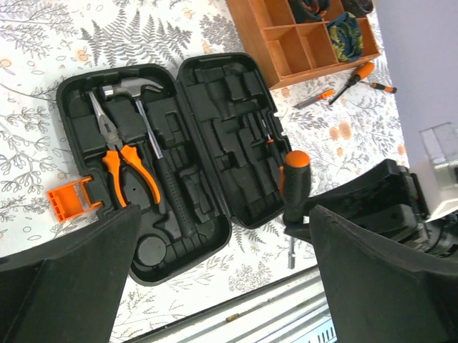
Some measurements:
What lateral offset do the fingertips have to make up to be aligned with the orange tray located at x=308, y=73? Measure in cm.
right by 13.9 cm
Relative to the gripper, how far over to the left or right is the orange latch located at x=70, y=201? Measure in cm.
left by 17.0 cm
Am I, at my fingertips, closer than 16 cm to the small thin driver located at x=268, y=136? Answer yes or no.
no
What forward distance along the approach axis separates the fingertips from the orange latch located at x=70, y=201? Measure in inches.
3.5 in
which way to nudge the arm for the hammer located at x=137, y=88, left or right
left
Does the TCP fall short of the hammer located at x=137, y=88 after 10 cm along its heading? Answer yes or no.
yes
